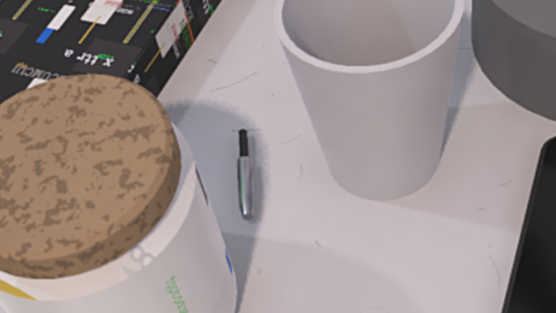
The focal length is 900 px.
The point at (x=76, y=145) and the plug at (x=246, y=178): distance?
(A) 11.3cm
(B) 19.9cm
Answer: A
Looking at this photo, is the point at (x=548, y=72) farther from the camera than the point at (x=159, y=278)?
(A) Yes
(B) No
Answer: A
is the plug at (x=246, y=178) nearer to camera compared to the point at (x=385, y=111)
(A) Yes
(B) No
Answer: B
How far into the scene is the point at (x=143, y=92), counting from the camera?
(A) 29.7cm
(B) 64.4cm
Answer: A
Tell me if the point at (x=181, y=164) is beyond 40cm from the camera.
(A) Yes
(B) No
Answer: B
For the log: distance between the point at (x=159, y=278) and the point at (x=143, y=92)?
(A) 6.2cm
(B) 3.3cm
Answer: A
